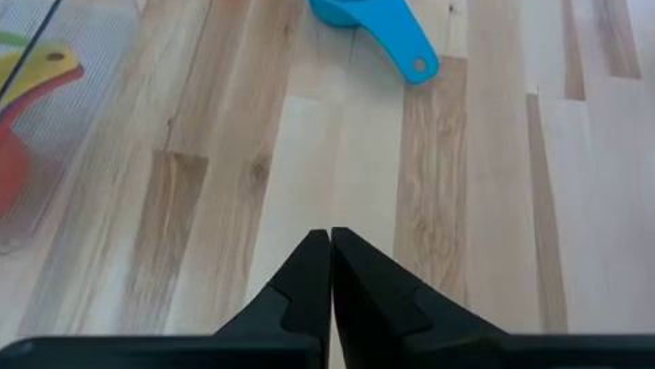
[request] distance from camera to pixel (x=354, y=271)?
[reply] ~8.2 cm
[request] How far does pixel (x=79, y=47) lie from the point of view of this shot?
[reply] ~33.2 cm
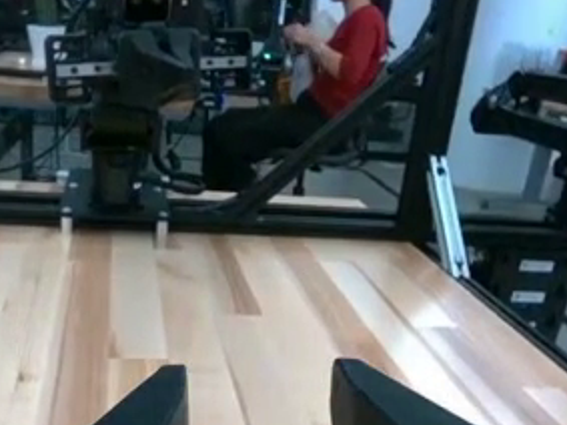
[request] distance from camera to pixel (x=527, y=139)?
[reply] ~93.0 cm
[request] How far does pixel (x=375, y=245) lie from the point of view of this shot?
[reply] ~79.5 cm
